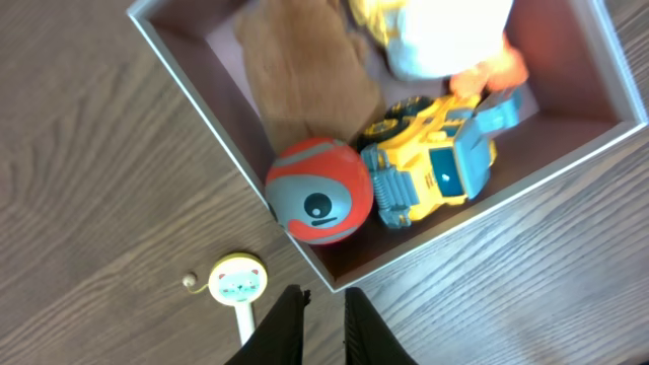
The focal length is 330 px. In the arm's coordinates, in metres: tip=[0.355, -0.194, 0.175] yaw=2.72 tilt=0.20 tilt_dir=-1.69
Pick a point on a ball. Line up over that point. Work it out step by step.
Ball: at (319, 193)
Spot straight below the gripper: (332, 215)
Offset right in the picture ≈ -0.006 m
Offset up in the picture ≈ 0.011 m
Picture right, in the arm's axes = (cos(yaw), sin(yaw)) = (cos(2.72), sin(2.72)) = (-0.912, 0.409)
Picture up, in the arm's axes = (-sin(yaw), cos(yaw)) = (-0.409, -0.912)
Move = offset right × picture right + offset up × picture up = -0.006 × (-0.912, 0.409) + 0.011 × (-0.409, -0.912) = (0.001, -0.012) m
New position = tip + move = (0.355, -0.194) + (0.001, -0.012) = (0.356, -0.206) m
Distance to move = √(0.001² + (-0.012)²) = 0.012 m
Lined up before moving (within 0.02 m)? 0.012 < 0.02, so yes
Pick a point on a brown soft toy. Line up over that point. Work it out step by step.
Brown soft toy: at (305, 81)
Spot straight below the gripper: (332, 215)
Offset right in the picture ≈ -0.016 m
Offset up in the picture ≈ 0.063 m
Picture right, in the arm's axes = (cos(yaw), sin(yaw)) = (cos(2.72), sin(2.72)) = (-0.912, 0.409)
Picture up, in the arm's axes = (-sin(yaw), cos(yaw)) = (-0.409, -0.912)
Move = offset right × picture right + offset up × picture up = -0.016 × (-0.912, 0.409) + 0.063 × (-0.409, -0.912) = (-0.011, -0.064) m
New position = tip + move = (0.355, -0.194) + (-0.011, -0.064) = (0.344, -0.258) m
Distance to move = √((-0.011)² + (-0.064)²) = 0.065 m
Lined up before moving (within 0.02 m)? 0.065 ≥ 0.02, so no
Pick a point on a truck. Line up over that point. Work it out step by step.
Truck: at (431, 167)
Spot straight below the gripper: (332, 215)
Offset right in the picture ≈ 0.054 m
Offset up in the picture ≈ 0.017 m
Picture right, in the arm's axes = (cos(yaw), sin(yaw)) = (cos(2.72), sin(2.72)) = (-0.912, 0.409)
Picture up, in the arm's axes = (-sin(yaw), cos(yaw)) = (-0.409, -0.912)
Move = offset right × picture right + offset up × picture up = 0.054 × (-0.912, 0.409) + 0.017 × (-0.409, -0.912) = (-0.056, 0.007) m
New position = tip + move = (0.355, -0.194) + (-0.056, 0.007) = (0.299, -0.187) m
Distance to move = √((-0.056)² + 0.007²) = 0.056 m
Lined up before moving (within 0.02 m)? 0.056 ≥ 0.02, so no
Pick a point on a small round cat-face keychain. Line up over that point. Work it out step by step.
Small round cat-face keychain: at (238, 281)
Spot straight below the gripper: (332, 215)
Offset right in the picture ≈ -0.085 m
Offset up in the picture ≈ -0.103 m
Picture right, in the arm's axes = (cos(yaw), sin(yaw)) = (cos(2.72), sin(2.72)) = (-0.912, 0.409)
Picture up, in the arm's axes = (-sin(yaw), cos(yaw)) = (-0.409, -0.912)
Move = offset right × picture right + offset up × picture up = -0.085 × (-0.912, 0.409) + (-0.103) × (-0.409, -0.912) = (0.120, 0.059) m
New position = tip + move = (0.355, -0.194) + (0.120, 0.059) = (0.475, -0.135) m
Distance to move = √(0.120² + 0.059²) = 0.134 m
Lined up before moving (within 0.02 m)? 0.134 ≥ 0.02, so no
